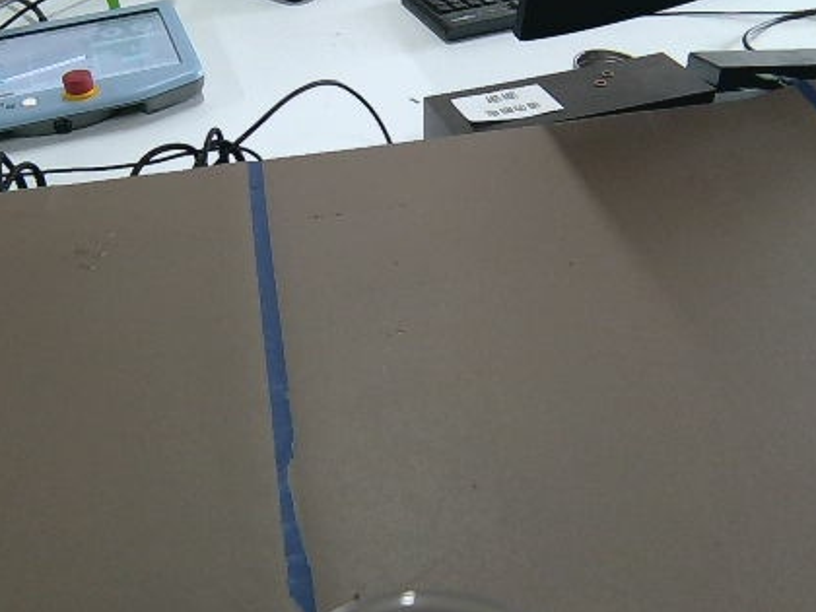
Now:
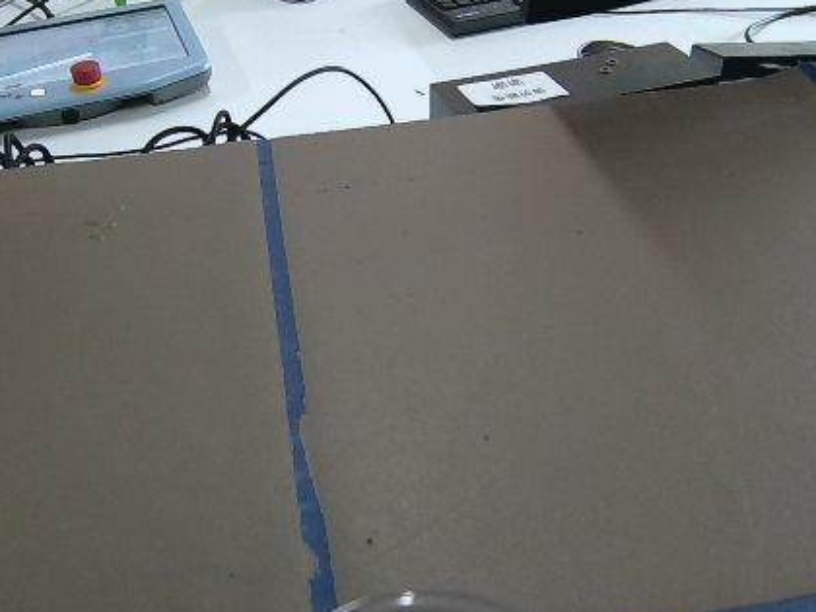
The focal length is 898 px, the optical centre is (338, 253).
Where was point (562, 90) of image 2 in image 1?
[557, 104]
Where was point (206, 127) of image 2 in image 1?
[198, 143]
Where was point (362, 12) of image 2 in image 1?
[357, 14]
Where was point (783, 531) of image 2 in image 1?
[770, 587]
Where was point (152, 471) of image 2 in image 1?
[140, 520]
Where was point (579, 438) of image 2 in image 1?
[568, 485]
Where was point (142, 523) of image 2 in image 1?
[129, 576]
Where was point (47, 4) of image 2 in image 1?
[40, 6]
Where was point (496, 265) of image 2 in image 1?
[487, 298]
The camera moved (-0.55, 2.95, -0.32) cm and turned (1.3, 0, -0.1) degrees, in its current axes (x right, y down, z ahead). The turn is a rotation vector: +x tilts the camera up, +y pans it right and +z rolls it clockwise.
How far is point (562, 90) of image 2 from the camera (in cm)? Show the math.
In image 1: (557, 104)
Lens distortion: small
With the camera's turn undone = (557, 104) rotated by (-1.3, 0, 0.1) degrees = (556, 125)
Parallax in y = 125 - 90 = 35 px
Pixels from centre = 125 - 253 = -128 px
Depth = (focal length · move down - pixels from centre · move ahead) / parallax = (898 · 2.95 - (-128) · (-0.32)) / 35 = (2649.1 - 40.96) / 35 = 2608.14 / 35 = 74.5 cm
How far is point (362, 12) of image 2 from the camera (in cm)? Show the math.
In image 1: (357, 14)
Lens distortion: small
With the camera's turn undone = (357, 14) rotated by (-1.3, 0, 0.1) degrees = (357, 36)
Parallax in y = 36 - 12 = 24 px
Pixels from centre = 36 - 253 = -217 px
Depth = (focal length · move down - pixels from centre · move ahead) / parallax = (898 · 2.95 - (-217) · (-0.32)) / 24 = (2649.1 - 69.44) / 24 = 2579.66 / 24 = 107.5 cm
